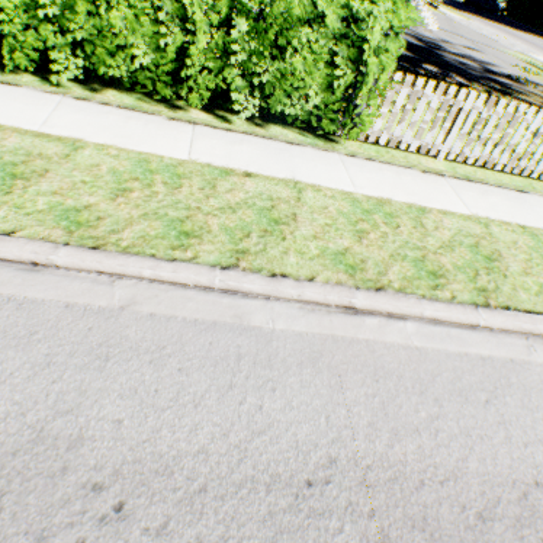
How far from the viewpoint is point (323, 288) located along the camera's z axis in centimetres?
441

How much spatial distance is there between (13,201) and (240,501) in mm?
3171

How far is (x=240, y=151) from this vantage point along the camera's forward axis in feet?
20.1

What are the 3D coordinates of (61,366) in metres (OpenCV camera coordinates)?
(-1.41, 0.61, 3.22)

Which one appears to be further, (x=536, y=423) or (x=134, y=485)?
(x=536, y=423)

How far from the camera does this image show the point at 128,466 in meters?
2.88

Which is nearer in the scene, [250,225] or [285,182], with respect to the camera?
[250,225]

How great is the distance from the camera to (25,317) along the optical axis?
3427mm

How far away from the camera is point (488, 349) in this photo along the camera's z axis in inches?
181

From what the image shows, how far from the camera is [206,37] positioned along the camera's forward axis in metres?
6.13

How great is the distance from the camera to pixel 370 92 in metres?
6.80

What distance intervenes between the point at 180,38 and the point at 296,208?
121 inches

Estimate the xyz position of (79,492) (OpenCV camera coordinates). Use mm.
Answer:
(-1049, 1174, 2706)

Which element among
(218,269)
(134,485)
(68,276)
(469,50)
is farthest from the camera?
(469,50)

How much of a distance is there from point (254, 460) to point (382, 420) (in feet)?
3.47

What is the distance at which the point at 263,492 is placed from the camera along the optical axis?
2995mm

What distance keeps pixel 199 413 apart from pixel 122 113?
445cm

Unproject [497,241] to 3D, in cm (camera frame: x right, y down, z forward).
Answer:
(293, -43, 609)

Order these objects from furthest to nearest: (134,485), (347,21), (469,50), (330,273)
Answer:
(469,50), (347,21), (330,273), (134,485)

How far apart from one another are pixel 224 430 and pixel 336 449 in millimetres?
772

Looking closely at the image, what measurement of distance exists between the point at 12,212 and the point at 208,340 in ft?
6.88

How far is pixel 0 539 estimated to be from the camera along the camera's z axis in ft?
8.07

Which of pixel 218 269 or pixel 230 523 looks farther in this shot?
pixel 218 269
